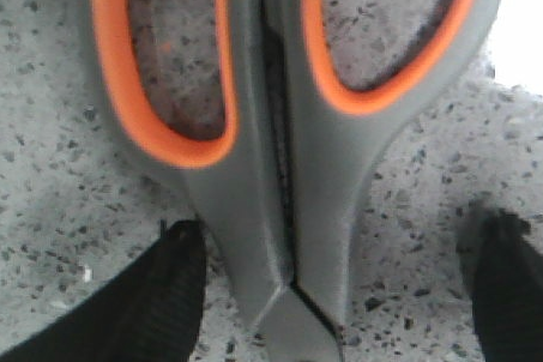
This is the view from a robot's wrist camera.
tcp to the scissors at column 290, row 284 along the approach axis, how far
5 mm.
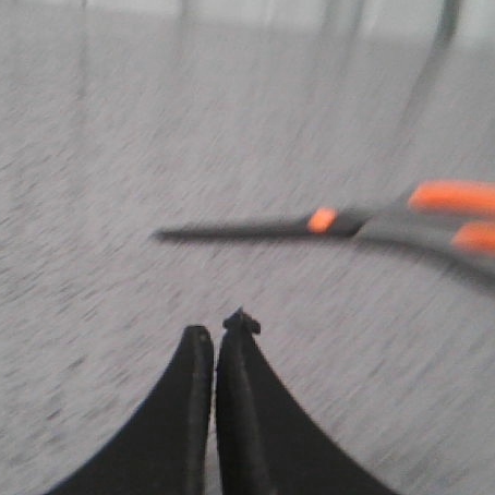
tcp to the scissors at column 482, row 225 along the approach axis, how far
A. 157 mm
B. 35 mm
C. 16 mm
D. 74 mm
A
